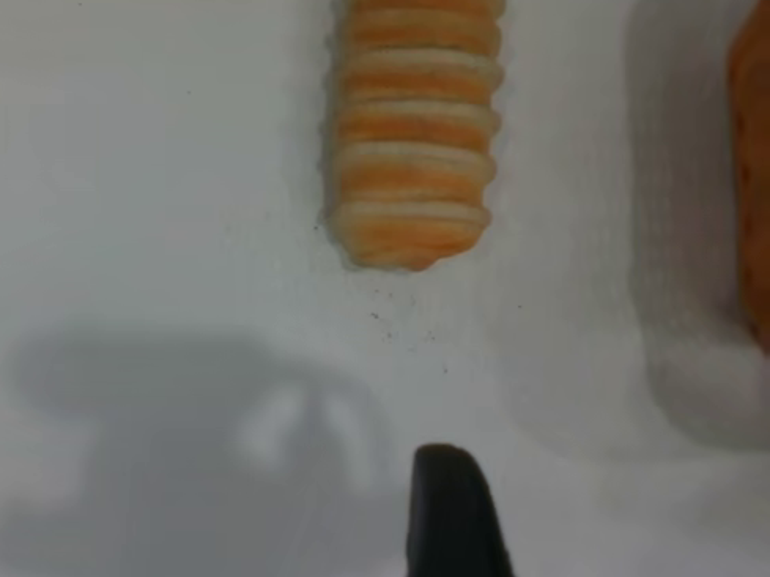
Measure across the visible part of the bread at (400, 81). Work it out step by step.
True size ≈ 5.4 cm
Endpoints: (338, 76), (493, 90)
Size in pixels = √((493 − 338)² + (90 − 76)²) = 156 px
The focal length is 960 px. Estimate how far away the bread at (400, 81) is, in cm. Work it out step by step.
Depth = focal length × true size ÷ size in pixels = 960 × 5.4 ÷ 156 = 33.2 cm
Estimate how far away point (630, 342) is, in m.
0.368
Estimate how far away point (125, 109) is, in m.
0.360
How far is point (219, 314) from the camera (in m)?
0.353
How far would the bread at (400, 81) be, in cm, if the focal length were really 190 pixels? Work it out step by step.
Depth = focal length × true size ÷ size in pixels = 190 × 5.4 ÷ 156 = 6.6 cm
